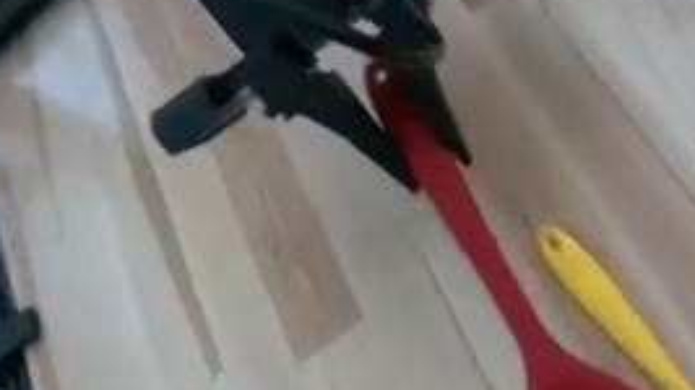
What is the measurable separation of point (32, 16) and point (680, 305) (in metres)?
0.572

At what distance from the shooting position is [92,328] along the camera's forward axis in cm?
54.8

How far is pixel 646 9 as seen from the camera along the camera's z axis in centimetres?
40.9

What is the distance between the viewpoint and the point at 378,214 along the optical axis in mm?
453

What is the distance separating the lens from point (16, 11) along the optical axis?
2.344 ft

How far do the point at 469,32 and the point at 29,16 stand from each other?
1.340 feet

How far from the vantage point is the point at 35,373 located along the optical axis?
563mm

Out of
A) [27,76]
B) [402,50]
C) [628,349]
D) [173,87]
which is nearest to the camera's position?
[628,349]

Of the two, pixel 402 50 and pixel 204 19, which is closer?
pixel 402 50

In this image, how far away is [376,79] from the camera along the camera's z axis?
406mm

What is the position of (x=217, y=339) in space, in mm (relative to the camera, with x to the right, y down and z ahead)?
(-73, 83, 485)

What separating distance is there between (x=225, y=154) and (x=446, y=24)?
160 millimetres

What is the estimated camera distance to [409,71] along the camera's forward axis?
38.5 centimetres

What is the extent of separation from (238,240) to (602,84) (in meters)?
0.226

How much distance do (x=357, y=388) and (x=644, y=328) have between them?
147 mm

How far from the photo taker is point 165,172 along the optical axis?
56.4 centimetres

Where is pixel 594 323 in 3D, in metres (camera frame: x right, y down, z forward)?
(0.110, 0.057, 0.360)

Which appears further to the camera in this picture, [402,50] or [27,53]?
[27,53]

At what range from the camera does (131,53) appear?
63.2cm

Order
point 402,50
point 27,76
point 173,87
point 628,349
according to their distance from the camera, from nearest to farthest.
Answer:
point 628,349, point 402,50, point 173,87, point 27,76

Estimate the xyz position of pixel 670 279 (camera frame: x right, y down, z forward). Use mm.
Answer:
(140, 36, 350)

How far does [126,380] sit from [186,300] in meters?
0.062

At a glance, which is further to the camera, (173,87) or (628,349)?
(173,87)
